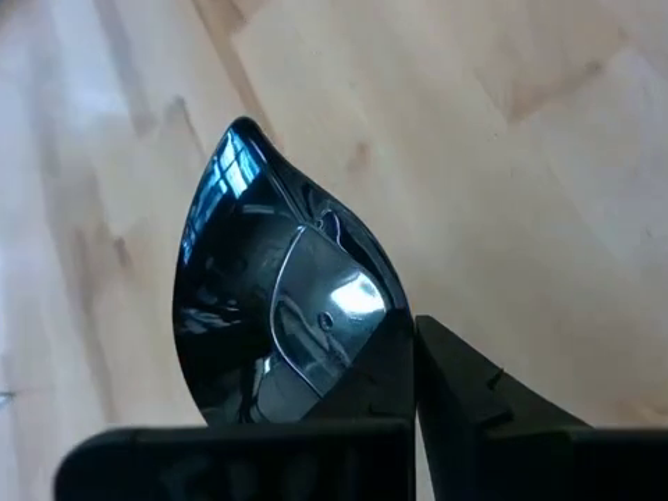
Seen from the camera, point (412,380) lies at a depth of 72 millimetres.
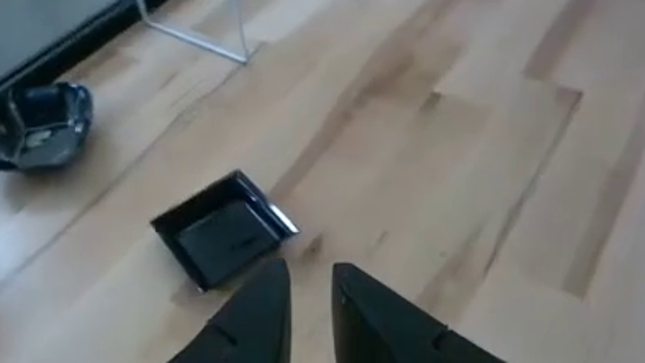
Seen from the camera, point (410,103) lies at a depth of 381 millimetres.
